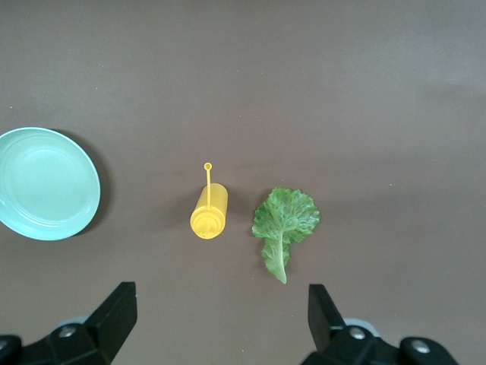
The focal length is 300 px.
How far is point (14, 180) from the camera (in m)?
0.513
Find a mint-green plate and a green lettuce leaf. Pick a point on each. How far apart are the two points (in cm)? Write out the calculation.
Mint-green plate: at (49, 182), depth ≈ 51.7 cm
Green lettuce leaf: at (287, 217), depth ≈ 53.1 cm
Difference in the image plane ≈ 42.8 cm
Depth difference = 53.1 − 51.7 = 1.4 cm
Straight-line distance = √(difference in the image plane² + depth difference²) = √(42.8² + 1.4²) = 42.8 cm
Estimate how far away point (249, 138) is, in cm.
51.3
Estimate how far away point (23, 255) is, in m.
0.552
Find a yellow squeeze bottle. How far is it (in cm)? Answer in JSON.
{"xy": [208, 218], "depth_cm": 38.7}
